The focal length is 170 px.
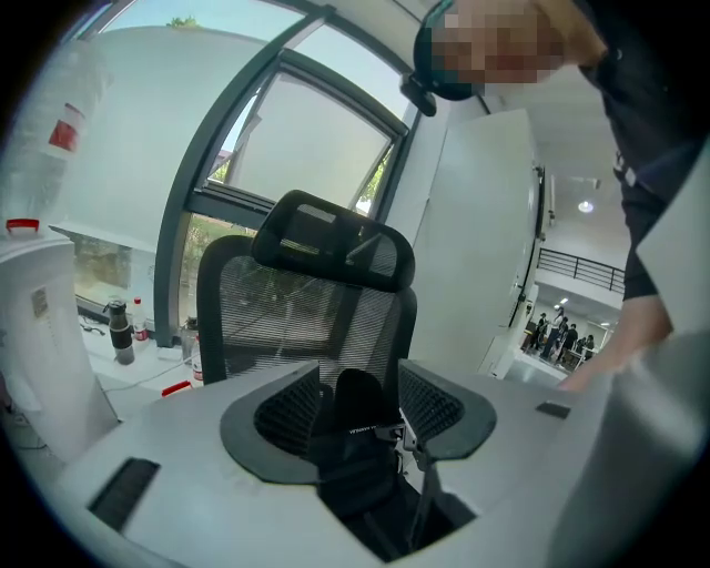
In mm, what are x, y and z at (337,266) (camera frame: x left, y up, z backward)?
(43, 36, -363)

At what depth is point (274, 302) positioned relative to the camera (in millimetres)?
299

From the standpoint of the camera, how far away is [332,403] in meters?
0.307

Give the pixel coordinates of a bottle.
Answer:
[114, 330]

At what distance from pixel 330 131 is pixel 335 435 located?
1255 millimetres

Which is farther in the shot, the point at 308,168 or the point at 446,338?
the point at 308,168

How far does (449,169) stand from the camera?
0.588 m

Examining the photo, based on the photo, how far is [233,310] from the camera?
0.257m

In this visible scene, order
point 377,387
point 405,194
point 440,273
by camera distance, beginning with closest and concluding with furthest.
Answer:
point 377,387 → point 440,273 → point 405,194

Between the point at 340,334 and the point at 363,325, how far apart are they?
0.211 ft

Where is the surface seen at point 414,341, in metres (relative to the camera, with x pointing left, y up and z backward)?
(-0.214, -0.219, -0.595)

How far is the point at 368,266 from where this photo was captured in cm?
39.2

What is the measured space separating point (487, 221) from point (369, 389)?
0.610 m

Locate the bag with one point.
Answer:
[354,455]

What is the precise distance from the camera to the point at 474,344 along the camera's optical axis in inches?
16.63

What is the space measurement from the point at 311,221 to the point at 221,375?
0.328 metres

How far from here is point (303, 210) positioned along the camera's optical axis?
0.956 ft

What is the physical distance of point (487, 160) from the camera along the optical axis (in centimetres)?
45.0

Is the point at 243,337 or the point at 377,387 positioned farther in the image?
the point at 377,387
